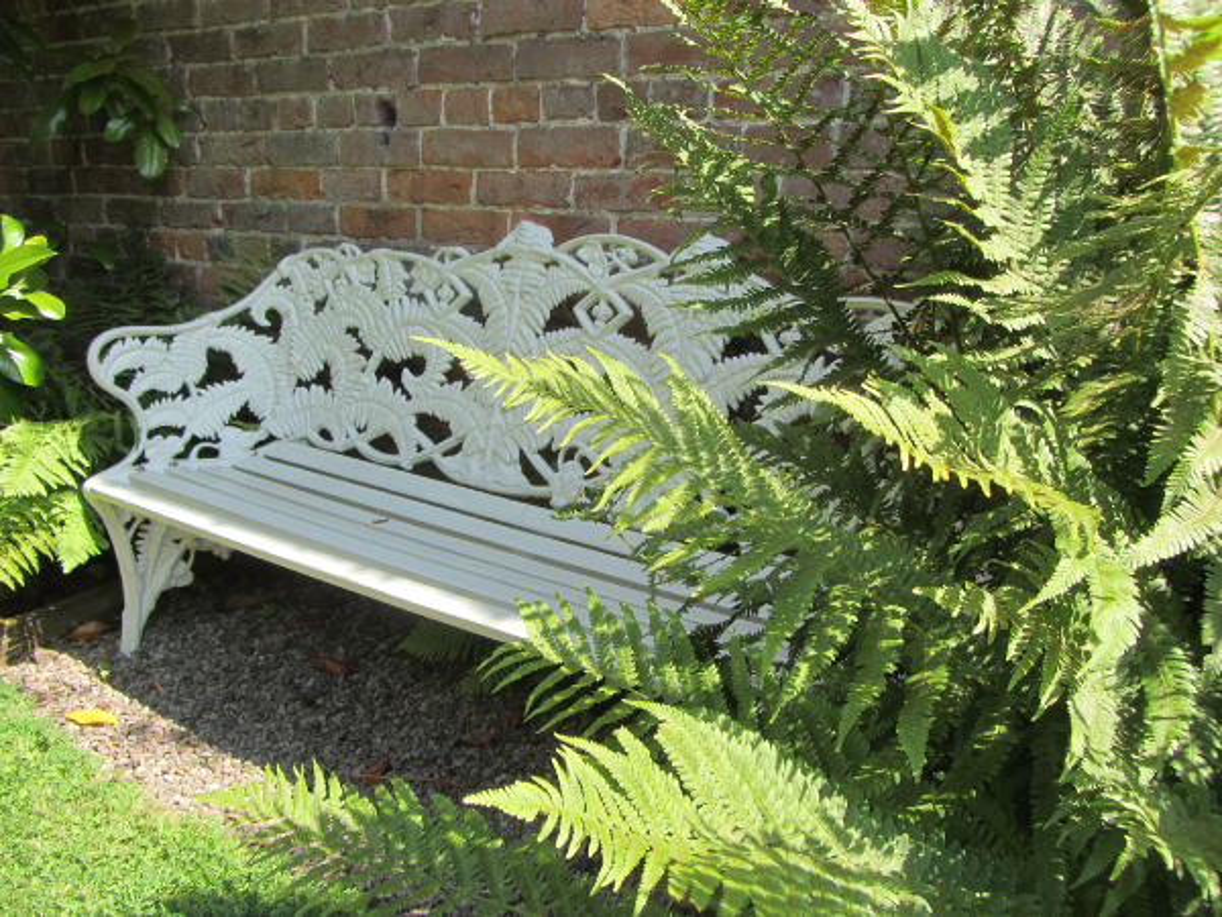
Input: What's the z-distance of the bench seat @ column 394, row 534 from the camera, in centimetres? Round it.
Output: roughly 222 centimetres
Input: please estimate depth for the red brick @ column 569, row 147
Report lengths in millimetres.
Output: roughly 2574 millimetres
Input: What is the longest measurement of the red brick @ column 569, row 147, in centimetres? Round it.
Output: roughly 23 centimetres
